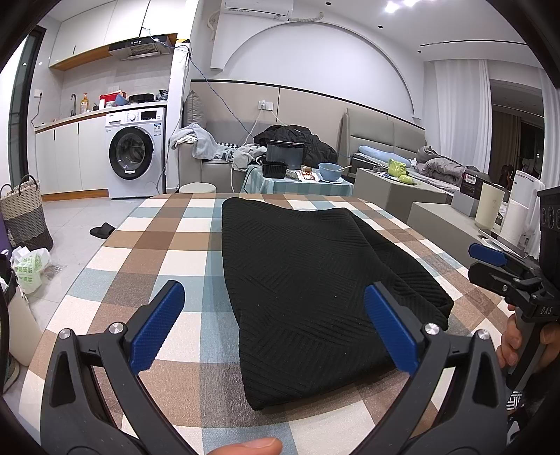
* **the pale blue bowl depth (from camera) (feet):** 4.4
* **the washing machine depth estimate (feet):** 5.7
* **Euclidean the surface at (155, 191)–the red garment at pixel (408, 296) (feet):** No red garment in view
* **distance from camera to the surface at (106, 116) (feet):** 4.9
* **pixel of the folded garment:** (315, 280)
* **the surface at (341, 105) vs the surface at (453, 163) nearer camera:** surface at (453, 163)
